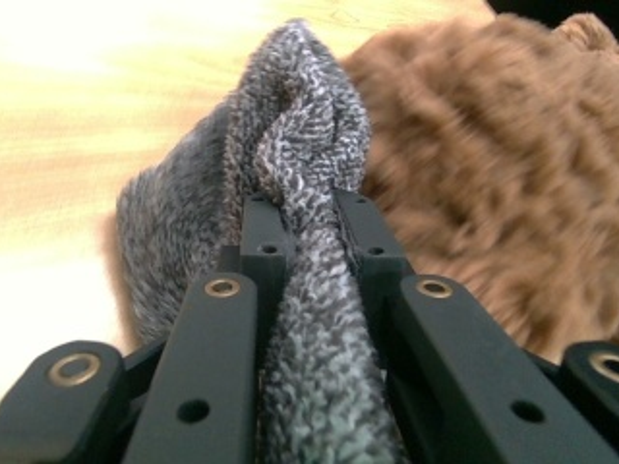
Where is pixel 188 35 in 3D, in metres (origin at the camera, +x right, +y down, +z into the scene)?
(-0.066, -0.107, 0.223)

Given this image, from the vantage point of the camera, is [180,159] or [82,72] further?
[82,72]

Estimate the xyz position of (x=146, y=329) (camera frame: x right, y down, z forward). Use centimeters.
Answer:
(-5.3, 3.1, 13.0)

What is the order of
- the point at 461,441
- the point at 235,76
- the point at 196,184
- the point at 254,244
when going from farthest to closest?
the point at 235,76
the point at 196,184
the point at 254,244
the point at 461,441

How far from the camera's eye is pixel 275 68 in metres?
0.11

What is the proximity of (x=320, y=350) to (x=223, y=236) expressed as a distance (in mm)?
54

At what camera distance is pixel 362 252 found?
0.08 m

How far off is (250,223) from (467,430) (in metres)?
0.06

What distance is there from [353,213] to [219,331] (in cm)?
4.6

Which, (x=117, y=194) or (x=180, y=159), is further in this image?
(x=117, y=194)

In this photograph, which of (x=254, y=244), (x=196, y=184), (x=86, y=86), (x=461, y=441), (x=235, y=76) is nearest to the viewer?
(x=461, y=441)

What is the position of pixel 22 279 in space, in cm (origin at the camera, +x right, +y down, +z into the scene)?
(-9.2, 1.5, 12.7)

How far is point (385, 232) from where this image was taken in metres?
0.09

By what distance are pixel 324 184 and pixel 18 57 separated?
0.485ft

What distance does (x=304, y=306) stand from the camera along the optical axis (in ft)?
0.26

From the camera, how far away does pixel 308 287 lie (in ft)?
0.27

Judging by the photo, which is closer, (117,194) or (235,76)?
(117,194)

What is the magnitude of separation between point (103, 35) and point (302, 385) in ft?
0.65

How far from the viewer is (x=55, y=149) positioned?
0.500ft

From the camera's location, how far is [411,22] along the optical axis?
40.0 cm

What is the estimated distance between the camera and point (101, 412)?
5.1cm

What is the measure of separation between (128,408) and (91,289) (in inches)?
3.48

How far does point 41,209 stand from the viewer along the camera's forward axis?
14.0 centimetres
